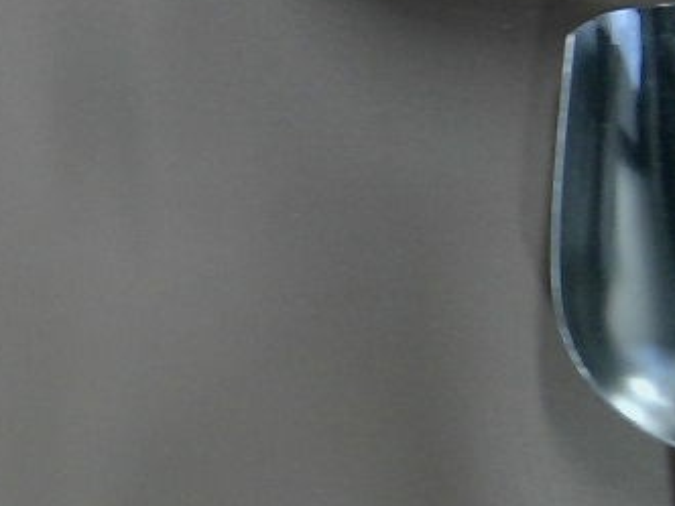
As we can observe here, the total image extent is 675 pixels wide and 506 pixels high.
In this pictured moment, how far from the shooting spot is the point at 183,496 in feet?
1.119

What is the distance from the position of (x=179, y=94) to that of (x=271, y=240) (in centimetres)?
6.3

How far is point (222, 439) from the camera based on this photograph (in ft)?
1.115

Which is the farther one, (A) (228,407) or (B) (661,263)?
(A) (228,407)

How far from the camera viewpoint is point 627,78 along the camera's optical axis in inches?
12.23

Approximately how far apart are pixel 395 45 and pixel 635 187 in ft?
0.305

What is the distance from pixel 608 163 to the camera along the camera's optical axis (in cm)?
30.6

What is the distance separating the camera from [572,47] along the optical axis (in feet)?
1.025

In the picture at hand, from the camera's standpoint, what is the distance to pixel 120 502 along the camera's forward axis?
342 millimetres

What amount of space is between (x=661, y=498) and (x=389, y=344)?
10.1cm

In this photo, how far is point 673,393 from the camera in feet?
0.954

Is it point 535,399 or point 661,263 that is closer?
point 661,263

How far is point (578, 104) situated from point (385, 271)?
84mm

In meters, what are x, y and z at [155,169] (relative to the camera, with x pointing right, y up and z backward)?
(-0.067, 0.031, -0.340)

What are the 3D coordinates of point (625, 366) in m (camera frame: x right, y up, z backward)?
(0.083, -0.033, -0.291)

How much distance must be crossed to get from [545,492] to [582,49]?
148 millimetres

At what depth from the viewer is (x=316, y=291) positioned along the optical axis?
337 mm

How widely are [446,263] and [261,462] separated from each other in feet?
0.317

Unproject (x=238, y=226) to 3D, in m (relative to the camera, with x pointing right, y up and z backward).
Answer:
(-0.036, 0.010, -0.338)

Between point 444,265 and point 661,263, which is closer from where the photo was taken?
point 661,263

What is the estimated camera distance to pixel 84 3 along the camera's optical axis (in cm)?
34.0
